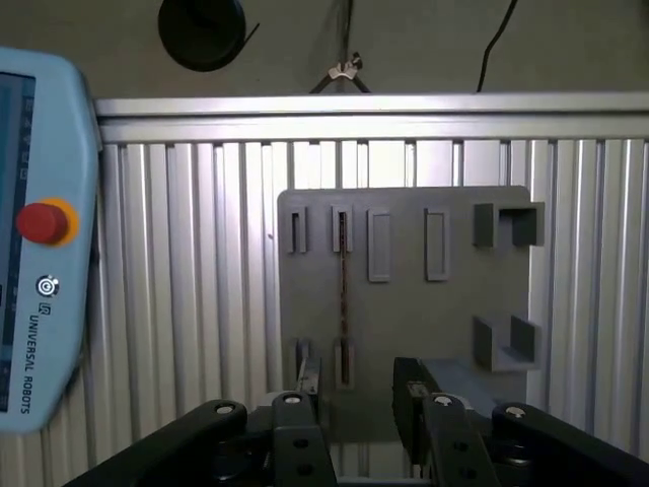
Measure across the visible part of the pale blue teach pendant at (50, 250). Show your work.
Actual size ≈ 27.9 cm
Endpoints: (50, 55), (50, 417)
Apparent size = 417 − 55 = 362 px
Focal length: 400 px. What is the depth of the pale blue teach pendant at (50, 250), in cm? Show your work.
Distance from the camera = focal length × actual size ÷ apparent size = 400 × 27.9 ÷ 362 = 30.8 cm
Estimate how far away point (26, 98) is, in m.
0.294
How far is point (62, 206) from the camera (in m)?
0.299
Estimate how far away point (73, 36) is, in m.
1.114
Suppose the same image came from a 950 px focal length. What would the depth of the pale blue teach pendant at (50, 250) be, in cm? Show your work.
Distance from the camera = focal length × actual size ÷ apparent size = 950 × 27.9 ÷ 362 = 73.2 cm
